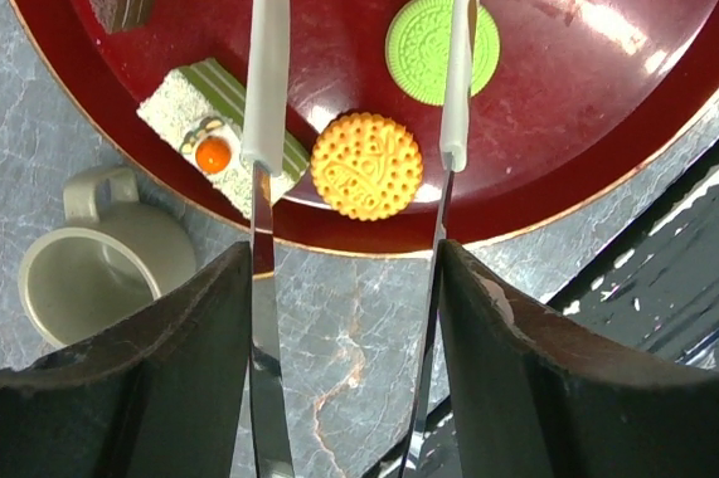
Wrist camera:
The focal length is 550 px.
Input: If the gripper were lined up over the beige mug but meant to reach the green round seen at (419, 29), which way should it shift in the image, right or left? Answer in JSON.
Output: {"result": "right"}
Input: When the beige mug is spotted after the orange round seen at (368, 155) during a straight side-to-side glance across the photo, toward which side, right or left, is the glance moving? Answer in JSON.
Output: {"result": "left"}
